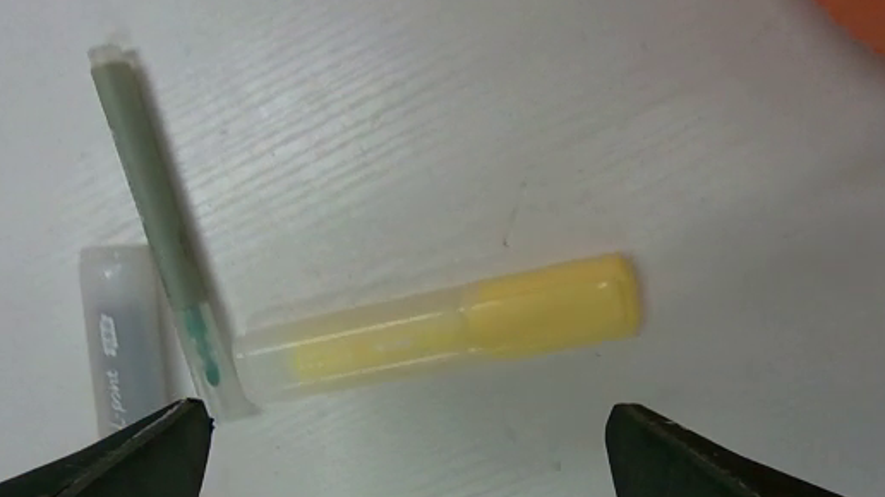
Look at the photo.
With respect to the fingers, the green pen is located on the left.
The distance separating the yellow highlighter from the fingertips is 5.1 centimeters.
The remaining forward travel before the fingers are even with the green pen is 7.9 centimeters.
